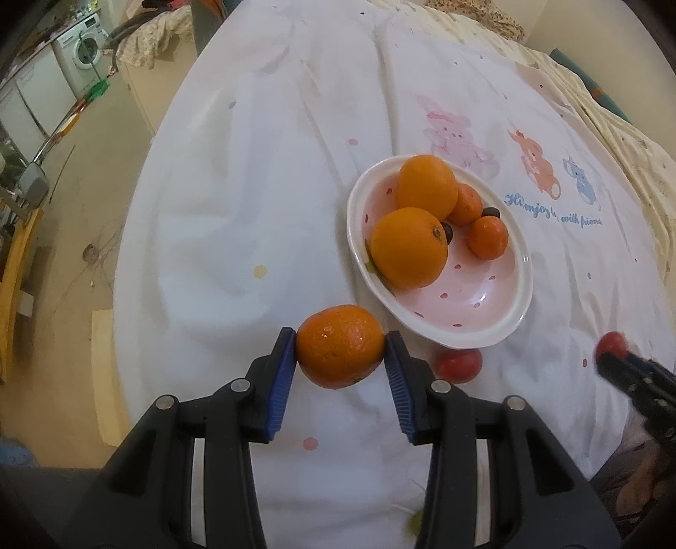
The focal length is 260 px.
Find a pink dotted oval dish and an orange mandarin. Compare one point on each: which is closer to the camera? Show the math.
Pink dotted oval dish: at (485, 333), depth ≈ 18.5 cm
Orange mandarin: at (340, 346), depth ≈ 10.2 cm
Comparison: 10.2 < 18.5
Answer: orange mandarin
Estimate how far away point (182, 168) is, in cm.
19.5
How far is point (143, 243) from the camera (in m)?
0.187
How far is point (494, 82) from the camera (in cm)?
39.8
